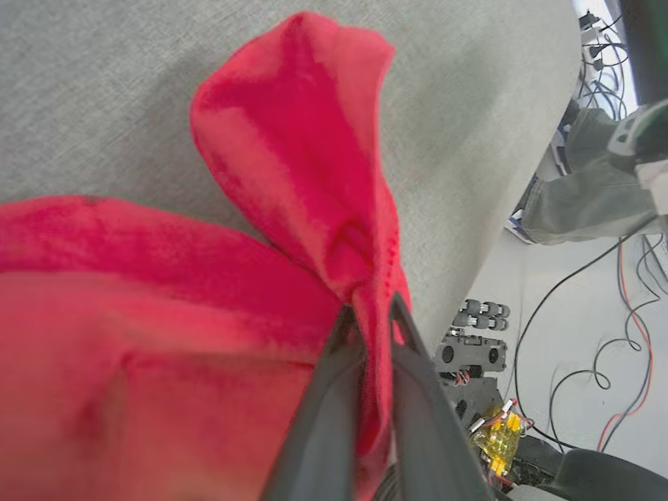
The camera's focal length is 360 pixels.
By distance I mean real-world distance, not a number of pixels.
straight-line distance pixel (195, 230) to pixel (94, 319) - 1.7 inches
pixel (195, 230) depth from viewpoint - 5.5 inches
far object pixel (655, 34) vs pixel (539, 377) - pixel (539, 377)
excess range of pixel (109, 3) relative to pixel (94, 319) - 0.8 inches
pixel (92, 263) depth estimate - 5.1 inches
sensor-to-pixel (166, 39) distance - 5.9 inches
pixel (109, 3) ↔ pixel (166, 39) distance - 0.8 inches
